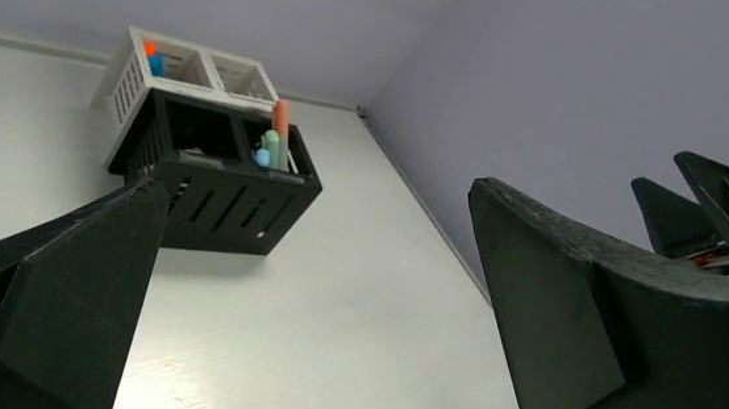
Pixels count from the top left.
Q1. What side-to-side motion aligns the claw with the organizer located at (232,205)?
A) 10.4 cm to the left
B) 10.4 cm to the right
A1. A)

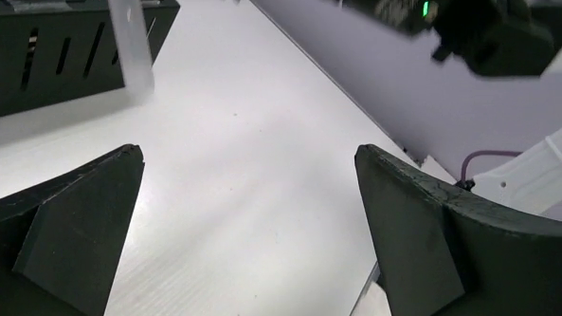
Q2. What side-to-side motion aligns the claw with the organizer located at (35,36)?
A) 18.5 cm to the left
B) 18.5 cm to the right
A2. A)

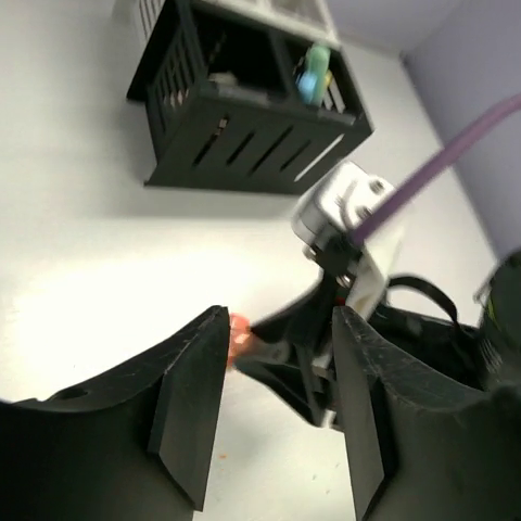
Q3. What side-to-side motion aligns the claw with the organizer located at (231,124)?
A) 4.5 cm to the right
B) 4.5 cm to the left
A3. B)

